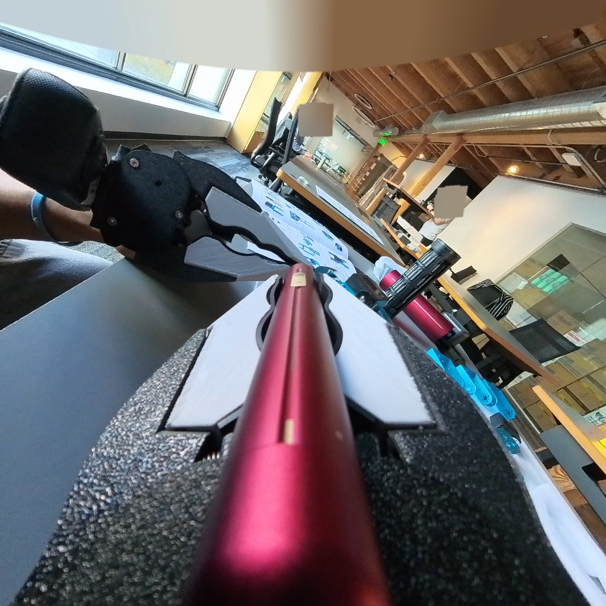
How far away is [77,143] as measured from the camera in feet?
0.348

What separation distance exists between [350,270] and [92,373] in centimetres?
52.8

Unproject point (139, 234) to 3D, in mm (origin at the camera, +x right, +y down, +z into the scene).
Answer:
(-116, -48, 180)

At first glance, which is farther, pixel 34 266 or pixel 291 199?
pixel 291 199

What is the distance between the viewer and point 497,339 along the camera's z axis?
4.799ft

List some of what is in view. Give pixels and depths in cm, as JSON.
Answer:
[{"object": "printed sheet", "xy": [307, 230], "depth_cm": 62.2}, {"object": "black bit holder", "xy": [421, 274], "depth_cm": 48.8}, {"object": "magenta screwdriver", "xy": [295, 393], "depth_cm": 5.7}]

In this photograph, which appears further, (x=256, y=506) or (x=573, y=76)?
(x=573, y=76)

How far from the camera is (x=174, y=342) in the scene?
203 mm

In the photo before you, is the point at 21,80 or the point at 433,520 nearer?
the point at 433,520

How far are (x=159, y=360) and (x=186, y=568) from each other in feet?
0.556

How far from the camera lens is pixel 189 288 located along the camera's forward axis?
25.7 centimetres

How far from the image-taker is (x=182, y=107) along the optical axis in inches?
111.93

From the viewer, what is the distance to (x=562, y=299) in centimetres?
384.5

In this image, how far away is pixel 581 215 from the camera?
4.197 meters

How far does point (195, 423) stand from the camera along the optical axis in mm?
64

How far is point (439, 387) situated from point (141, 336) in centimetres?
19.8

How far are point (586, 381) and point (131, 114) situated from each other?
5.640 meters

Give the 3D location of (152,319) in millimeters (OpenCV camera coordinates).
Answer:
(-122, 13, 206)
